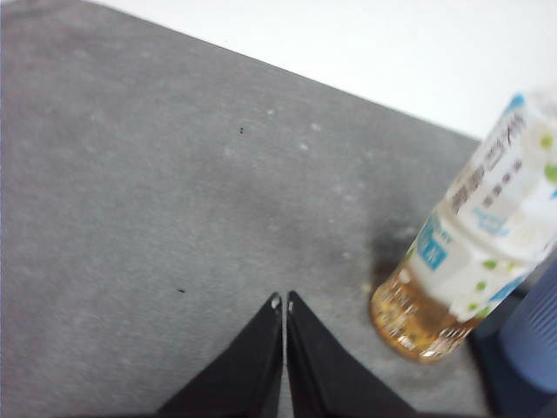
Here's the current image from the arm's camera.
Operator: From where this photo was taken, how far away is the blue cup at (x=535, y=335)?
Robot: ~10.9 inches
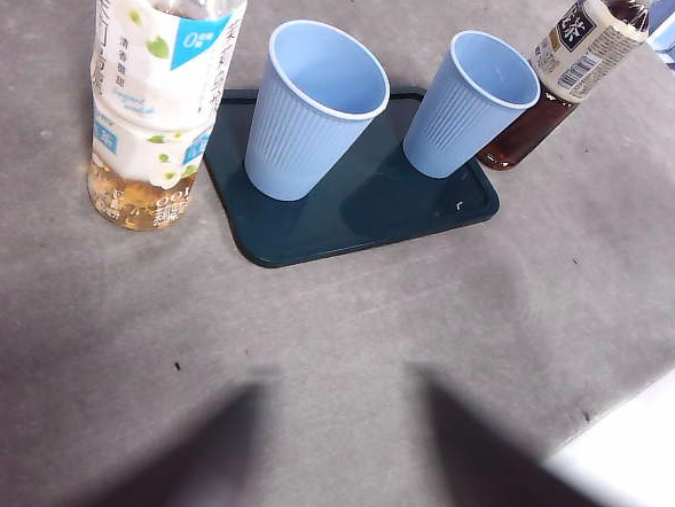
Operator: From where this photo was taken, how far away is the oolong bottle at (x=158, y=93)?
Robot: ~9.6 inches
